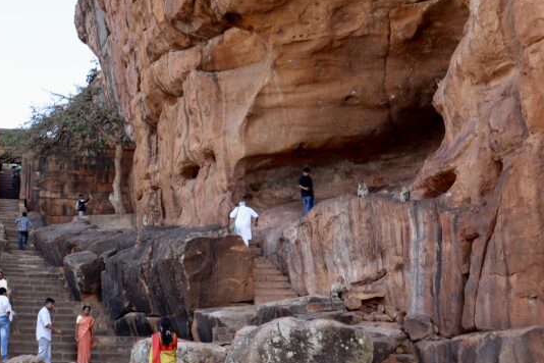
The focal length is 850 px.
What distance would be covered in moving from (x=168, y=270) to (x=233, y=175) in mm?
5368

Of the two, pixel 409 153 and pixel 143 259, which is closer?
pixel 143 259

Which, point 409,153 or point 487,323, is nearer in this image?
point 487,323

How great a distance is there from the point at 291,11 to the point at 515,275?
10.1 meters

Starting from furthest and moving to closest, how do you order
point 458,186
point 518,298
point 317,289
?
point 317,289 → point 458,186 → point 518,298

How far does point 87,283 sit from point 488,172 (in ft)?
34.4

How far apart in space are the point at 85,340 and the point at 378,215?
187 inches

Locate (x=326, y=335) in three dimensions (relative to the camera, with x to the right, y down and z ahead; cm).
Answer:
(53, 152, 851)

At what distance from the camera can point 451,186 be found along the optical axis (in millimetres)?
10769

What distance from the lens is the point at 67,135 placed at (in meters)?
31.4

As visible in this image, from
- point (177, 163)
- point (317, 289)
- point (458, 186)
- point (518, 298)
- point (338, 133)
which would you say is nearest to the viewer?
point (518, 298)

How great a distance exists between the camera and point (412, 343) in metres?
10.3

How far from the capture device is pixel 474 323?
953cm

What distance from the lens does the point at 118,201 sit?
30.7 metres

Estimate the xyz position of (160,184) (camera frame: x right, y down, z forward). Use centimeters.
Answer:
(-313, 7, 2378)

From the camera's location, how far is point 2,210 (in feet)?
103

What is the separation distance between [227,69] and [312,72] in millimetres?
2254

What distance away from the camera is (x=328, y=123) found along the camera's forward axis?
18720 millimetres

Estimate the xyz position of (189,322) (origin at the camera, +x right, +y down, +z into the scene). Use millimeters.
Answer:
(-1310, 2246, 13598)

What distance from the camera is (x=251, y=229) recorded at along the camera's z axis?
17.0 metres

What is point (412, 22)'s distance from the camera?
17.4 metres

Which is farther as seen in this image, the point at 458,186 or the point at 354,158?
the point at 354,158

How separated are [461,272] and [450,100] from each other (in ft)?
8.65
